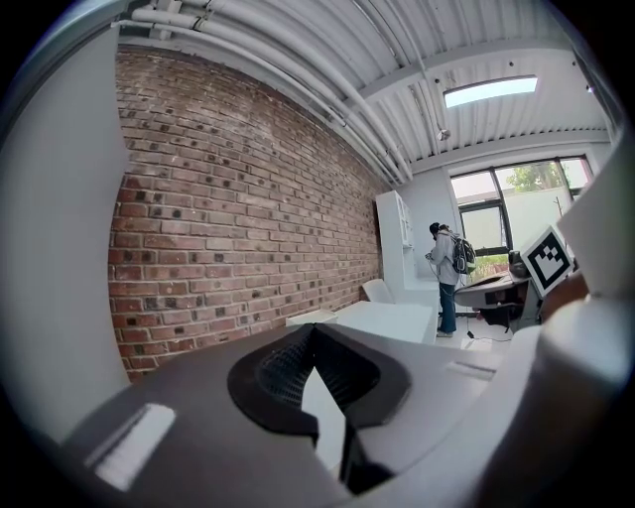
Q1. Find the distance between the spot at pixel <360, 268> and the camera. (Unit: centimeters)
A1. Maybe 144.1 cm.

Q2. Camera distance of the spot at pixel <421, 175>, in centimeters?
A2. Somewhere near 246.9 cm.

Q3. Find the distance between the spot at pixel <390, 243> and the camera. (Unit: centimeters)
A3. Estimated at 165.9 cm.

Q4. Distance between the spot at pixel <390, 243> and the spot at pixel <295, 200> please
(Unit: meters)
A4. Best guess: 1.273 m.

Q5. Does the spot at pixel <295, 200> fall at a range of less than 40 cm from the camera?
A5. No

